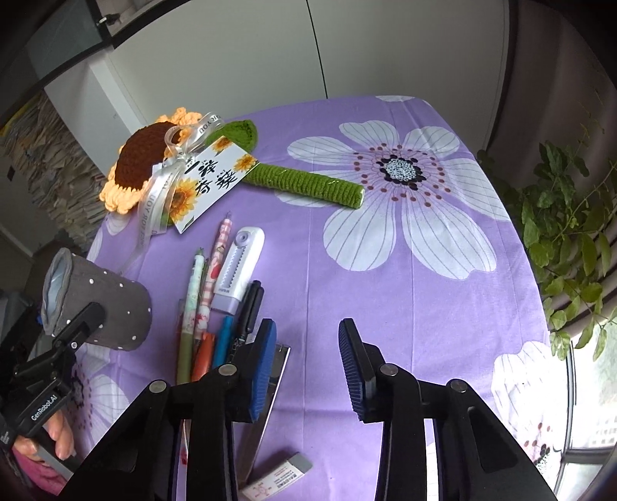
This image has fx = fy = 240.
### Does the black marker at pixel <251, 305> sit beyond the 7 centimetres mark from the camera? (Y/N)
Y

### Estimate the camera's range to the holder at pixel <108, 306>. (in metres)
0.141 metres

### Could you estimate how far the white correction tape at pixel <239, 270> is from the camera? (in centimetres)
18.6 centimetres

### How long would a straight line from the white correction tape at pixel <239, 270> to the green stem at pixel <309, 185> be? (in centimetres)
9.9 centimetres

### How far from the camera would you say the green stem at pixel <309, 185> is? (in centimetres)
21.2 centimetres

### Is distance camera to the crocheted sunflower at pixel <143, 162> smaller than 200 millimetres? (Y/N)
N

